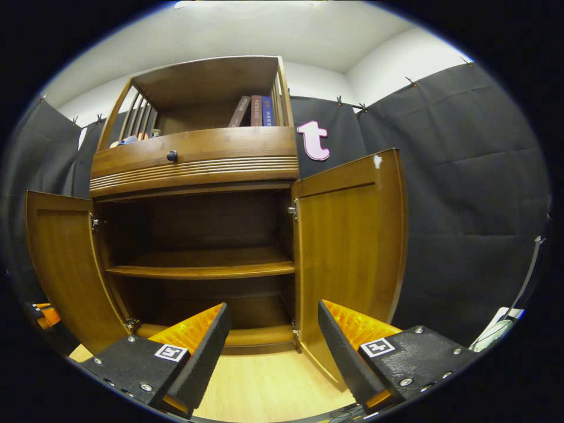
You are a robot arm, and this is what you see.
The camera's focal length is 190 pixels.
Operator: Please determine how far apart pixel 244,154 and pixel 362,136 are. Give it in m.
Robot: roughly 1.105m
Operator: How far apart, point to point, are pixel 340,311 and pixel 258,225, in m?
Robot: It's about 0.728m.
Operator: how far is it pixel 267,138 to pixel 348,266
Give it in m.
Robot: Roughly 0.359m.
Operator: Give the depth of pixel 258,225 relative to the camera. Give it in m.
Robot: Pixel 258,225 sits about 0.828m away.
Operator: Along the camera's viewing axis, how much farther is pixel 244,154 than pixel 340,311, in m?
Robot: That's about 0.288m.
